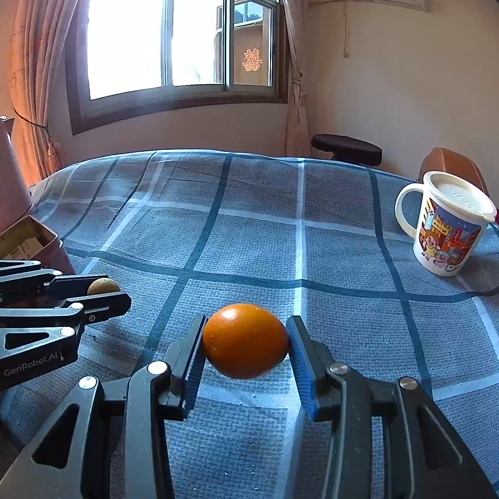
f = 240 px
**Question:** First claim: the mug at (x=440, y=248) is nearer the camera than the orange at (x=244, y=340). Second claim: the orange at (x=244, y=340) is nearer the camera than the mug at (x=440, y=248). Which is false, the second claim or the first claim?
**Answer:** The first claim.

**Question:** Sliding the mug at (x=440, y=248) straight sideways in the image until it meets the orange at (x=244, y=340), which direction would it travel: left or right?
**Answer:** Left.

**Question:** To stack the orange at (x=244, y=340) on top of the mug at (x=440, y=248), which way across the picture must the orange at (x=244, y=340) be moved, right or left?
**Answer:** Right.

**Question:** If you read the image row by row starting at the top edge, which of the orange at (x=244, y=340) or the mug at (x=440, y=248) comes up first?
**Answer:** The mug.

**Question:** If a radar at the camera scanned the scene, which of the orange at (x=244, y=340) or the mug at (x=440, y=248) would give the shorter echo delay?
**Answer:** The orange.

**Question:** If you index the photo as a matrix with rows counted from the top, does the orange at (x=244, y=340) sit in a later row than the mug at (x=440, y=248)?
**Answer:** Yes.

